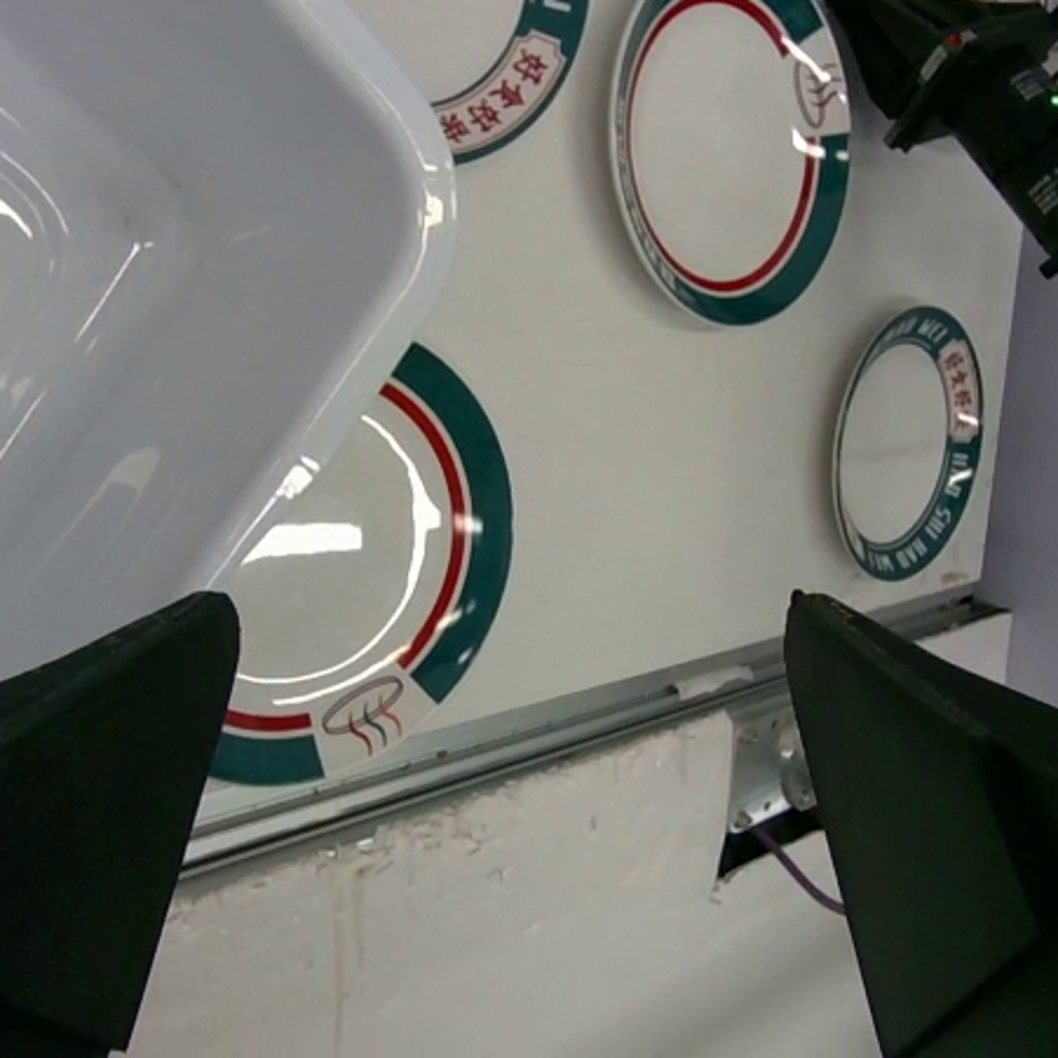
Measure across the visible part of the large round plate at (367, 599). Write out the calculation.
Real span: about 19.1 cm
Opposite edges: (232, 780), (489, 428)
Span in the image = sqrt((489 - 232)^2 + (780 - 428)^2) = 436 px
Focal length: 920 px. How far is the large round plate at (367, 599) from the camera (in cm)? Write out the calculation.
Distance = focal length * real span / span in the image = 920 * 19.1 / 436 = 40.3 cm
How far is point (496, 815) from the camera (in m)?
0.481
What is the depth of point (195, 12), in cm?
23.1
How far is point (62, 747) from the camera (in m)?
0.096
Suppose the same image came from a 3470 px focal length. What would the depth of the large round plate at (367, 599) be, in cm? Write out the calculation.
Distance = focal length * real span / span in the image = 3470 * 19.1 / 436 = 152.0 cm
